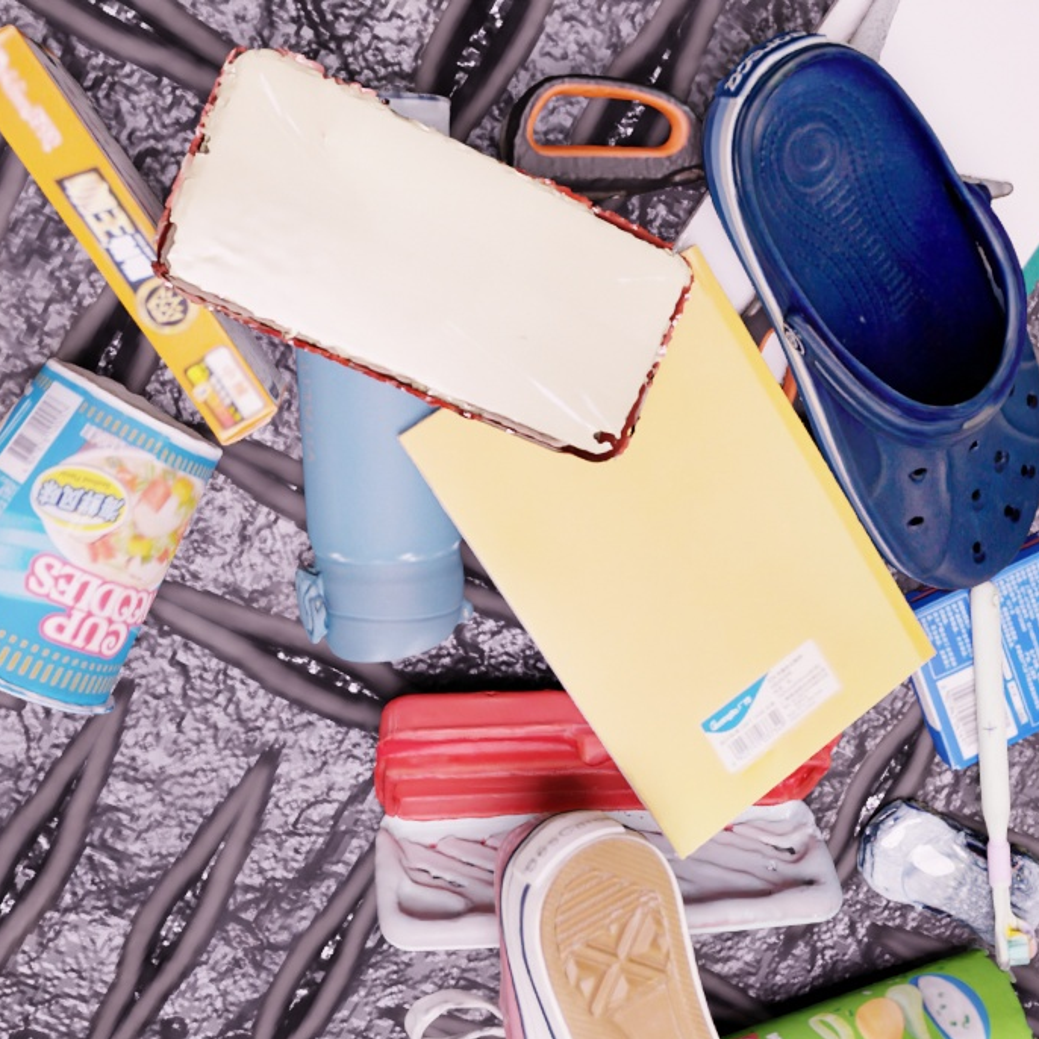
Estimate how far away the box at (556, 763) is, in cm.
59.6
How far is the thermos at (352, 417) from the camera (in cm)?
54.8
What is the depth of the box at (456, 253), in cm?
47.2
